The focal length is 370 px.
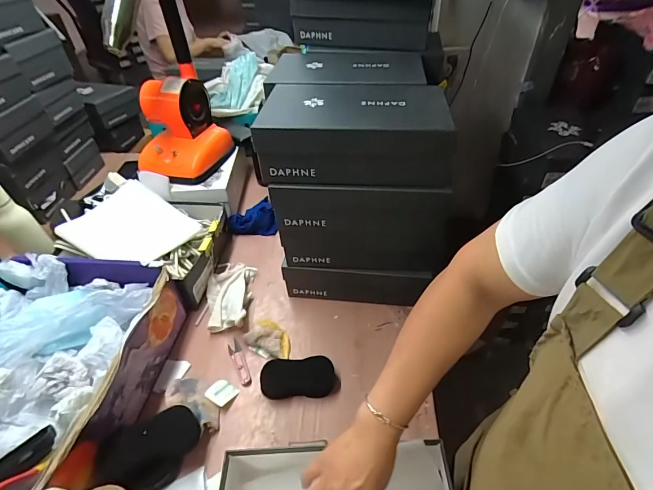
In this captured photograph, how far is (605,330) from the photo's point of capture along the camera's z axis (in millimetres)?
216

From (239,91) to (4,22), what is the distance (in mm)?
528

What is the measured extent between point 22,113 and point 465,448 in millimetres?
1187

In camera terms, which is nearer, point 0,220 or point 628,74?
point 0,220

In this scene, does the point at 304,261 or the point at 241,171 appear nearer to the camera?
the point at 304,261

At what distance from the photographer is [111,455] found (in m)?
0.51

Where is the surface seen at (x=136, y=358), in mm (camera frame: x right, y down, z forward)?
(-295, 177, 590)

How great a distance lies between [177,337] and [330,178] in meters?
0.44

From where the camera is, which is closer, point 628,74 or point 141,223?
point 141,223

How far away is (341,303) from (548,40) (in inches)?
37.48

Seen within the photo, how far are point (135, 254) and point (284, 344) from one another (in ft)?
1.33

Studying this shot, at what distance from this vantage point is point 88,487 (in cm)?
49.3

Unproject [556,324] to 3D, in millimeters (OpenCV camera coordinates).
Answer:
(164, 56, 253)

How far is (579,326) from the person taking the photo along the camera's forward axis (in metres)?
0.23

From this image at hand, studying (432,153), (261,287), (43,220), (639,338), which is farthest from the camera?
(43,220)

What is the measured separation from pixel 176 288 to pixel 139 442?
26.9 cm

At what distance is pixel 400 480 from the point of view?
1.619ft

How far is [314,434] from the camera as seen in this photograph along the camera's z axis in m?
0.59

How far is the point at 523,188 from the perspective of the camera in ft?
3.17

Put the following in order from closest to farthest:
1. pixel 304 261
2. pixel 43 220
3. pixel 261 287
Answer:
pixel 304 261, pixel 261 287, pixel 43 220

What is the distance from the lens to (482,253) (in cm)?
37.8

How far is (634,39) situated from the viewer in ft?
3.32

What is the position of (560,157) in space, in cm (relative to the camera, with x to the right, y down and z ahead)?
(57.2, -21.4, 87.0)
